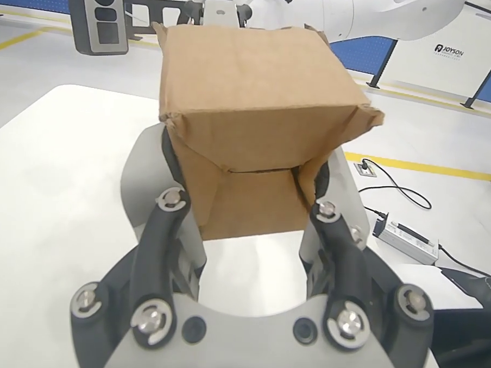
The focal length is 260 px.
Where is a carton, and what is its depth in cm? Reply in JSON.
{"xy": [252, 83], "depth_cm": 9.7}
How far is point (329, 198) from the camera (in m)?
0.096
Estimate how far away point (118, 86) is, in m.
1.875
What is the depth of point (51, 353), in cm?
19.7
